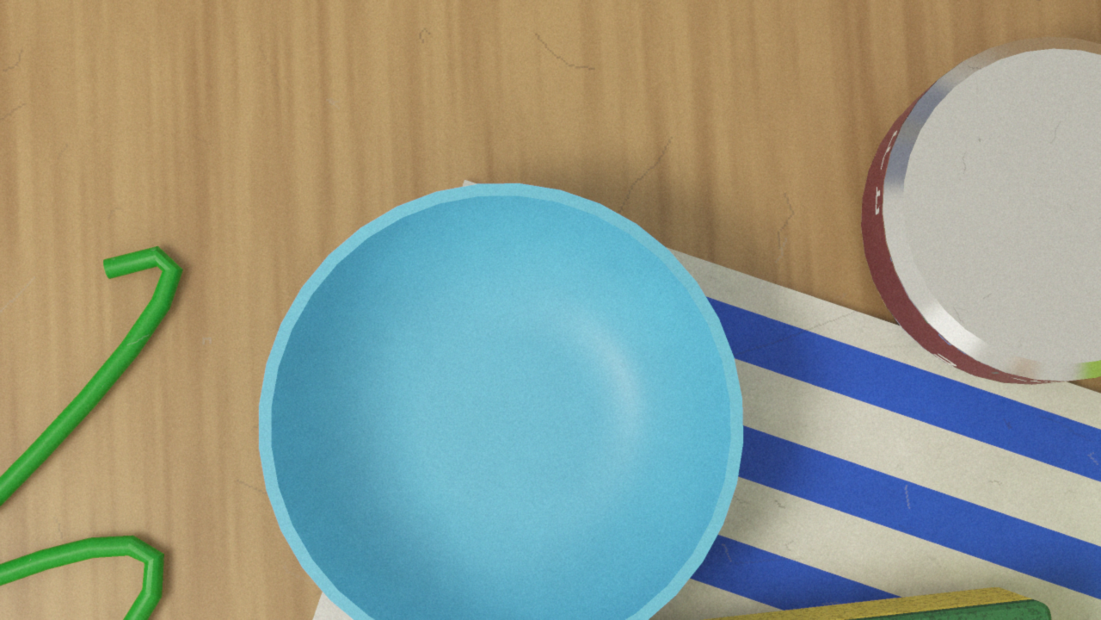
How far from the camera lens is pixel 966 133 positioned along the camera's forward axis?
375 millimetres

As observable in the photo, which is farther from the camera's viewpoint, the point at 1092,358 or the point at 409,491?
the point at 409,491

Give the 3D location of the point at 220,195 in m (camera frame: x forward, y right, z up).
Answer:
(0.412, -0.088, 0.030)

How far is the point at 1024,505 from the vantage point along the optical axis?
0.403 meters

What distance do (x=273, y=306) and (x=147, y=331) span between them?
3.3 cm

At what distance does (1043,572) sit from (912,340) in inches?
2.71

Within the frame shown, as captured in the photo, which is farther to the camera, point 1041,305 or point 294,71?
point 294,71

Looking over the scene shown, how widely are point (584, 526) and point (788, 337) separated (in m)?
0.073

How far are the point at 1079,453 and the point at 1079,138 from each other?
0.085 meters

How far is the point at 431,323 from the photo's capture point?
0.402m

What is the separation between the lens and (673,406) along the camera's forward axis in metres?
0.393

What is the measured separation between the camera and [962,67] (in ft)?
1.245

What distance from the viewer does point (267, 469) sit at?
36.8 cm

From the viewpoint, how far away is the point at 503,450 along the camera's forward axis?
15.76 inches

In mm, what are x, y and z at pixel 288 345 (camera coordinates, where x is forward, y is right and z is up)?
(372, -63, -9)

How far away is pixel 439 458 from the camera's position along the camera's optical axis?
15.76 inches

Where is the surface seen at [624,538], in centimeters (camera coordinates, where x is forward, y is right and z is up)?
(39.1, 1.9, -5.8)

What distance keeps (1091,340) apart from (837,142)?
0.280 feet

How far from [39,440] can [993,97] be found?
0.257 metres

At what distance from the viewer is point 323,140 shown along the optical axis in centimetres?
41.3
